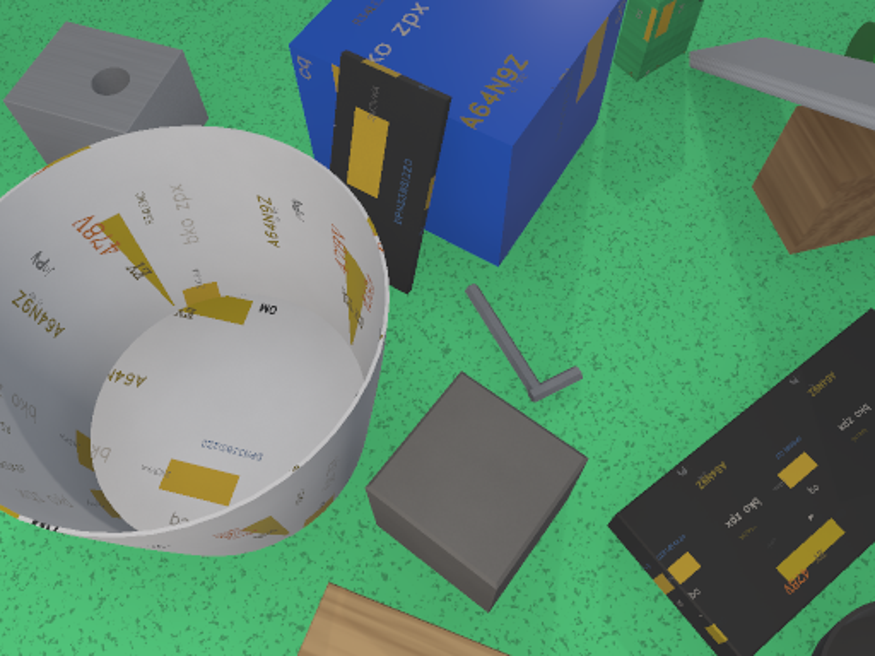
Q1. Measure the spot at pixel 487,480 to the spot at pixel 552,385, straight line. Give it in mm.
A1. 79

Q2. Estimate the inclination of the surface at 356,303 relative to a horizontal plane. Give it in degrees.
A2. 81

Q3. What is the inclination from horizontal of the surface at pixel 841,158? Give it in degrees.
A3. 1

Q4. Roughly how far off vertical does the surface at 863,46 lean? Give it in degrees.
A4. 0

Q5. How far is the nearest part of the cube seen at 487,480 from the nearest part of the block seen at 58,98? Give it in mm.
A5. 185

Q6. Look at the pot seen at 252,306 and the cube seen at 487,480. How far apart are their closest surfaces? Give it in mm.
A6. 11

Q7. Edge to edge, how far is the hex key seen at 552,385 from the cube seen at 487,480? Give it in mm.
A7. 25

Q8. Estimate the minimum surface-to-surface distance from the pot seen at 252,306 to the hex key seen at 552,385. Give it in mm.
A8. 56

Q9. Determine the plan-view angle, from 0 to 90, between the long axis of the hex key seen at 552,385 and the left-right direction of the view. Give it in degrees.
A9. 62

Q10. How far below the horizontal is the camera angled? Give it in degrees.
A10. 62

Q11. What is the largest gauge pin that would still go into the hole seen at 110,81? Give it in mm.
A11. 17

